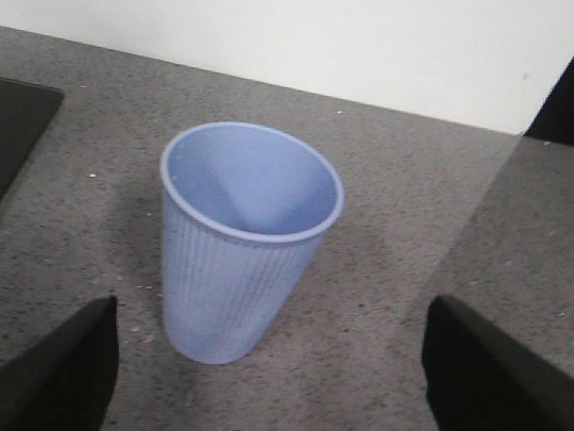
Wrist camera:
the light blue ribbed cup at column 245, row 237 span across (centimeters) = 7
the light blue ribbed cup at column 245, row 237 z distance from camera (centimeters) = 20
